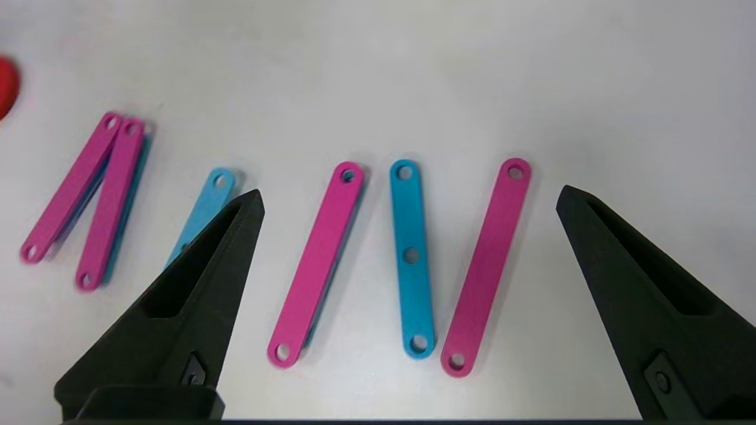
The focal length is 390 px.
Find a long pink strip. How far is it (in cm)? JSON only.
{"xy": [121, 166], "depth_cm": 27.5}
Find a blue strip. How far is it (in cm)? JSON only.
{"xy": [416, 303], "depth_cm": 21.7}
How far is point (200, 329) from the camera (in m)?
0.083
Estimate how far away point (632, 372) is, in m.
0.089
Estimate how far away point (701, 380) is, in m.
0.069
